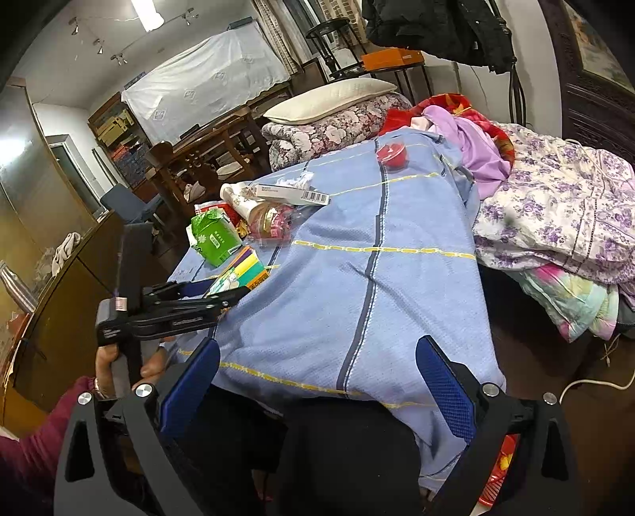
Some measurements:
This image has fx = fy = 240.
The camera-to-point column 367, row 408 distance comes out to 178 millimetres.
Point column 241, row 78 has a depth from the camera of 2290 millimetres.
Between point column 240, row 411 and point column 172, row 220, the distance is 2551 millimetres.
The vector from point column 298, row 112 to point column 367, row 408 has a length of 1202 millimetres.
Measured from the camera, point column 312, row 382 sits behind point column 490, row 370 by 51 millimetres.
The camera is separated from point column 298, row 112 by 993 millimetres.
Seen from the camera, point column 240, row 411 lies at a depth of 276 millimetres.
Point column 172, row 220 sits 2238 millimetres from the camera.
